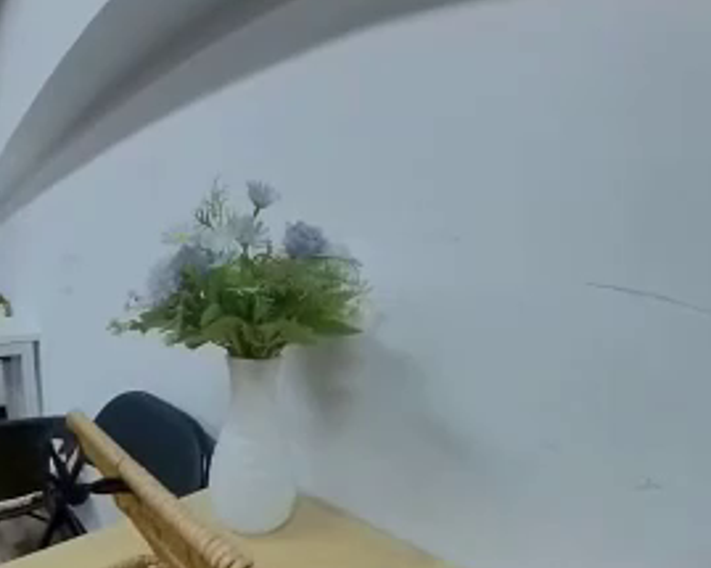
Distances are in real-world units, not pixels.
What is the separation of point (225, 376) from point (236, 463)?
22.8 cm

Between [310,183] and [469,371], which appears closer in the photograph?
[469,371]

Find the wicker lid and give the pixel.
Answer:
(173, 505)

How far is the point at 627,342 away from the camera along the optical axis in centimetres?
30.8

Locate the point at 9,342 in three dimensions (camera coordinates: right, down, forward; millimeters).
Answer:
(-1363, 151, 1217)

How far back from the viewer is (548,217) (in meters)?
0.354

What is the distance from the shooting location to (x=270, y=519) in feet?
1.192

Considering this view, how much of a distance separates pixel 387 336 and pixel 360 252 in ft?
0.325

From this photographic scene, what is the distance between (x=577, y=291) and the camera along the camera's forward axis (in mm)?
335

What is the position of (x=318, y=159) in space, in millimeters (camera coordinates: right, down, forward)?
(-42, -153, 502)

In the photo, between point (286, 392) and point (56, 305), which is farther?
point (56, 305)

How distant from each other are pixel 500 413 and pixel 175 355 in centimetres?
55.7

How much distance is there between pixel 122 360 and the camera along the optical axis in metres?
0.804

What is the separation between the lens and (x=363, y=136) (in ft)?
1.535

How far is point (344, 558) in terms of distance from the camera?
0.346 m

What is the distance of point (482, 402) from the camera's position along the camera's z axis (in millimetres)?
368

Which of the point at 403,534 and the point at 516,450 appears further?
the point at 403,534

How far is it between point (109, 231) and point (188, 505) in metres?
0.725
